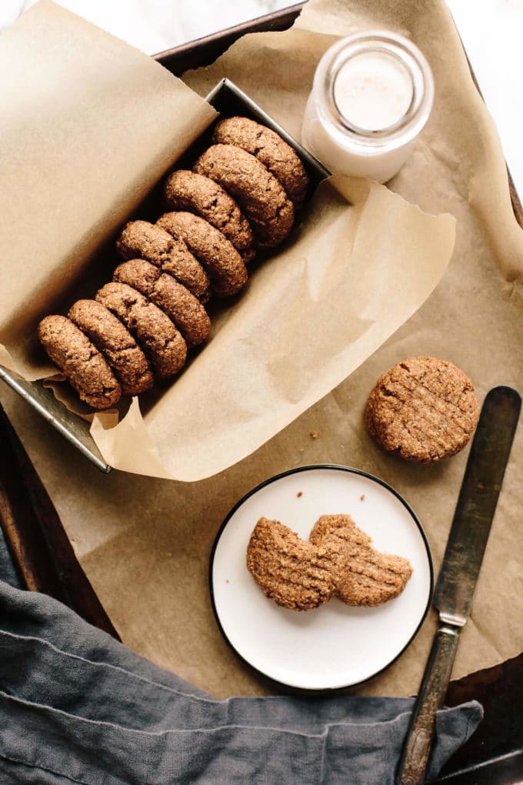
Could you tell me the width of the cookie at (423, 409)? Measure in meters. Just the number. 0.066
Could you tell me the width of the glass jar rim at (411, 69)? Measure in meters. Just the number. 0.062
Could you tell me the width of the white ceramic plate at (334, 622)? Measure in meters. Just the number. 0.130
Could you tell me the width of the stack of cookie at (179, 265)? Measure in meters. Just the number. 0.067
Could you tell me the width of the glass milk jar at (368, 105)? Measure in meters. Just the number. 0.063
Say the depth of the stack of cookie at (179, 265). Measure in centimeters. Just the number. 56.5
